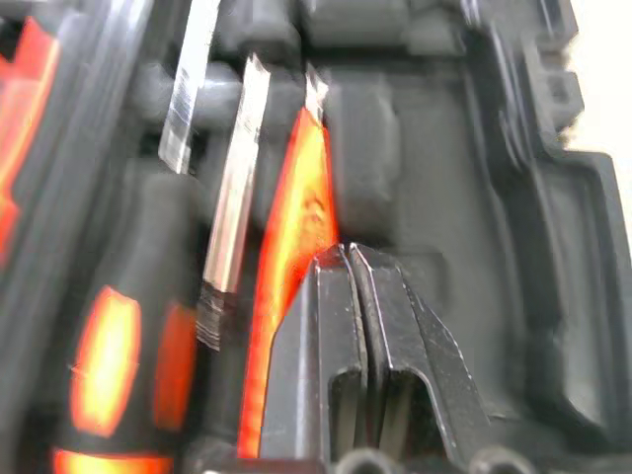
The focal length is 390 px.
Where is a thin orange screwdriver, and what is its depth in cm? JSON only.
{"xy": [301, 229], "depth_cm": 10.0}
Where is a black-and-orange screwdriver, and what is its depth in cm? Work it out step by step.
Location: (134, 355)
Edges: (85, 317), (194, 339)
Span in the image = sqrt((194 - 85)^2 + (339 - 317)^2) = 111 px
Real span ≈ 2.8 cm
Depth = focal length * real span / span in the image = 390 * 2.8 / 111 = 9.8 cm
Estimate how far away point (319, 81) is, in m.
0.128
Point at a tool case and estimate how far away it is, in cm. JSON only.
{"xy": [450, 341], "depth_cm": 8.5}
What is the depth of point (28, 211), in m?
0.103
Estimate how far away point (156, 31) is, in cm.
13.2
